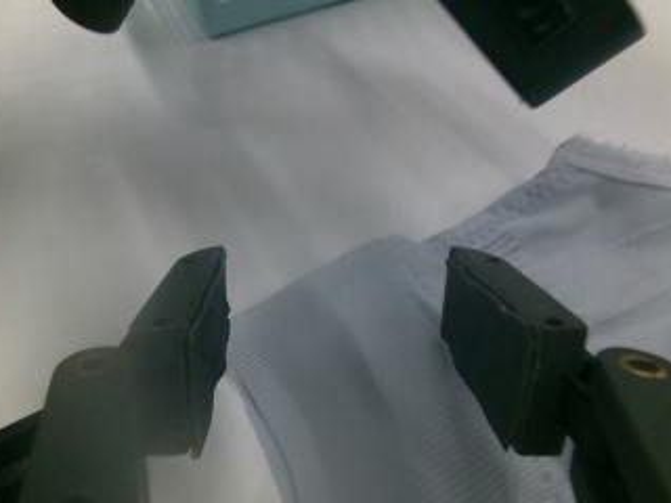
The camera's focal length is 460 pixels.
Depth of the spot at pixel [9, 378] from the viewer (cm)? Approximately 13.3 centimeters.
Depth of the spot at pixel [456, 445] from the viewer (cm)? Approximately 12.1 centimeters.
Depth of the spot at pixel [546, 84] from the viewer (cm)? Approximately 9.4 centimeters.
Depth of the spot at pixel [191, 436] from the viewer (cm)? Approximately 7.1 centimeters.
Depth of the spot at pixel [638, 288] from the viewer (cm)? Approximately 15.1 centimeters.
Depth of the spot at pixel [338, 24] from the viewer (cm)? Approximately 23.7 centimeters.
